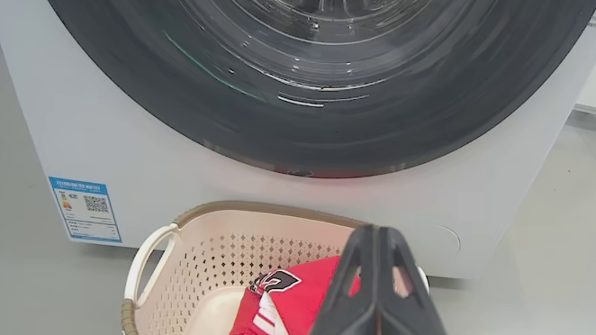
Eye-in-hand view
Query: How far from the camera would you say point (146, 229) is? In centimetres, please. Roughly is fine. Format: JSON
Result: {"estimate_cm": 62}
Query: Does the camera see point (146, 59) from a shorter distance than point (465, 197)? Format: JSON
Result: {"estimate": true}
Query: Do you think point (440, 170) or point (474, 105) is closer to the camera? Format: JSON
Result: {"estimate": "point (474, 105)"}
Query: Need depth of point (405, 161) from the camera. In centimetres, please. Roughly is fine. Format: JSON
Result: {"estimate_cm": 46}
